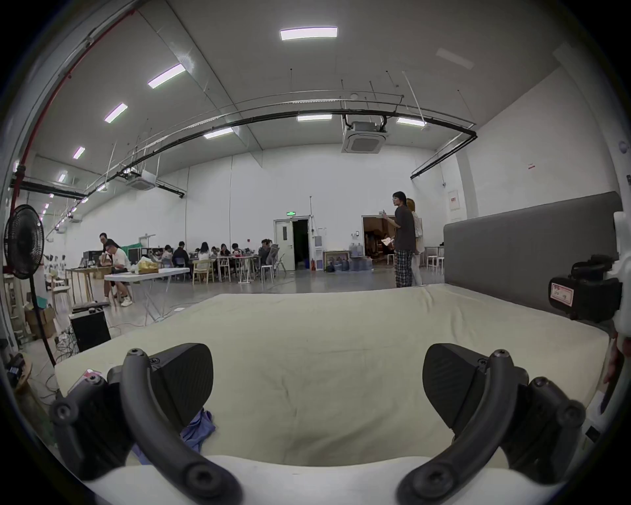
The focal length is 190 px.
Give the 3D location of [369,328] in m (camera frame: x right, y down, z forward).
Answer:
(0.230, 0.322, 0.737)

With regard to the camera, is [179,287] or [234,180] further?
[234,180]

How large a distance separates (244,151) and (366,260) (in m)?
6.84

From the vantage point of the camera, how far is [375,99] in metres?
4.02

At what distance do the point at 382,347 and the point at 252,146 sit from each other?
7441mm

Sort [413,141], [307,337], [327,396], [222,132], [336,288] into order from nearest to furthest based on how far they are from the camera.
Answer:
[327,396], [307,337], [336,288], [222,132], [413,141]

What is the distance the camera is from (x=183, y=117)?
12.260 feet

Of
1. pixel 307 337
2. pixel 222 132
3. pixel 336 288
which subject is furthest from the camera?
pixel 222 132

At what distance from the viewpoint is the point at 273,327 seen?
0.80m

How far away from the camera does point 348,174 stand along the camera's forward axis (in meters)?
7.18

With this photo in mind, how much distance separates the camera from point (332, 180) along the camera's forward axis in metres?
7.21

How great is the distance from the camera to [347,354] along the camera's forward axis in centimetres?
54.7

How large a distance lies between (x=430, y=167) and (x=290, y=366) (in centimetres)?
761.1

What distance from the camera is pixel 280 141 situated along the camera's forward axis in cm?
668.9

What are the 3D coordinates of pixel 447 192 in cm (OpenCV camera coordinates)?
(597.2, -277.3, 688.4)

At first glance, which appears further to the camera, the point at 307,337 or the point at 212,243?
the point at 212,243

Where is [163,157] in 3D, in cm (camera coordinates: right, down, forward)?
(-673.2, -423.7, 574.3)

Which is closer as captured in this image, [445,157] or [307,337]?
[307,337]

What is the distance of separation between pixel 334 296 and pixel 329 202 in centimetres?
635.8

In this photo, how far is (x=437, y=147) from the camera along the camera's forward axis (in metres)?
6.61

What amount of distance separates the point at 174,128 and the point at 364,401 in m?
7.48

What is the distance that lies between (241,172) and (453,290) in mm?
8339

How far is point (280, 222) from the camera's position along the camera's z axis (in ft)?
24.18
